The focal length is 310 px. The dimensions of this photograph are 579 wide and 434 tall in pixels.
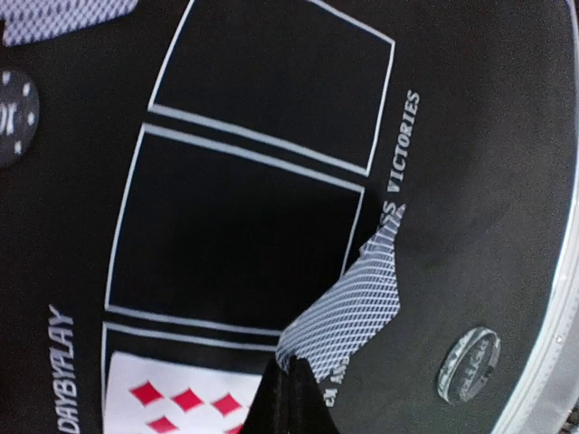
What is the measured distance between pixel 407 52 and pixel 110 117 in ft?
0.454

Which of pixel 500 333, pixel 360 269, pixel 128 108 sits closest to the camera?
pixel 128 108

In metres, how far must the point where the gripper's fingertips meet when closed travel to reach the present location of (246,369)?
0.039

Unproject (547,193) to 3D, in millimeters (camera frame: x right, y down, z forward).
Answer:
(219, -17, 194)

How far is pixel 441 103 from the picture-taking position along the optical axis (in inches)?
5.64

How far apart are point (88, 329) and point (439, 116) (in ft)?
0.630

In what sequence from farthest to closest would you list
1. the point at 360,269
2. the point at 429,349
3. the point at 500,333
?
the point at 500,333 → the point at 429,349 → the point at 360,269

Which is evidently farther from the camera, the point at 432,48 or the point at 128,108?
the point at 432,48

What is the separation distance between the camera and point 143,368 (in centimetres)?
10.7

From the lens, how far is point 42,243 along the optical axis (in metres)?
0.092

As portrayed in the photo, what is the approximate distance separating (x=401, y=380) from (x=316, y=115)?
15.4cm

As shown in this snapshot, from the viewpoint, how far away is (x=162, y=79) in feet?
0.330

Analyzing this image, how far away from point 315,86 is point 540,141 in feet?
0.661

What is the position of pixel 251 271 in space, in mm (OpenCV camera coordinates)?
(-14, 23, 120)

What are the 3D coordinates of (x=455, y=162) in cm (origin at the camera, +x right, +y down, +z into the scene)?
(9.2, -2.8, 15.0)

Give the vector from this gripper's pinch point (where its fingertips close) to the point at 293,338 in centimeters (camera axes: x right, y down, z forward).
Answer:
(0.2, -1.1, 0.2)

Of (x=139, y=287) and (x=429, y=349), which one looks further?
(x=429, y=349)

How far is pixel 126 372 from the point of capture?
4.11 inches

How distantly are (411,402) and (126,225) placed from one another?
0.635ft

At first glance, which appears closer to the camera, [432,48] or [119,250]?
[119,250]

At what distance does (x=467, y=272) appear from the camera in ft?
0.536

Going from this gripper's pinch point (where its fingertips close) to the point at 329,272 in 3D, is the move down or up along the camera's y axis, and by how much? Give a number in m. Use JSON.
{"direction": "up", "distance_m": 0.026}

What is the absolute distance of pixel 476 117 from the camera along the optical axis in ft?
0.504

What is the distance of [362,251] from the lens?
12.9cm

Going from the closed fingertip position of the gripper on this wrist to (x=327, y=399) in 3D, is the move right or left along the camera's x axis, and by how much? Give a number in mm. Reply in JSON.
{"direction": "right", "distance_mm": 21}

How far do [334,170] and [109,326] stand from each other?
4.42 inches

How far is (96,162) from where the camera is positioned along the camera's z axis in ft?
0.316
